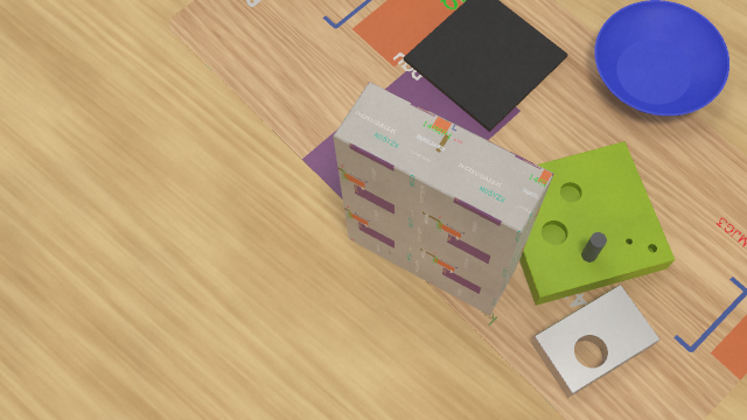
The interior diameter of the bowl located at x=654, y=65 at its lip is 9 cm.
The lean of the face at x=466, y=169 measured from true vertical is 90°.
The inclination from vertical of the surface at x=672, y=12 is 34°.
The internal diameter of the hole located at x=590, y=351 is 2 cm.
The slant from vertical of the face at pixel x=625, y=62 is 89°.
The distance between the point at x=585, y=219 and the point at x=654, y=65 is 14 cm.
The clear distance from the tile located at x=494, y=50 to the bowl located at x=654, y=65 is 2 cm.
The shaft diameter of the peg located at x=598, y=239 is 1 cm.
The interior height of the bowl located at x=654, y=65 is 2 cm.
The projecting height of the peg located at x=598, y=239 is 3 cm.
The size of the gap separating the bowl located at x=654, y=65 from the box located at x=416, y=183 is 14 cm.
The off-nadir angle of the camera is 22°.
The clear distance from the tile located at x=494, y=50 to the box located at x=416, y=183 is 8 cm.
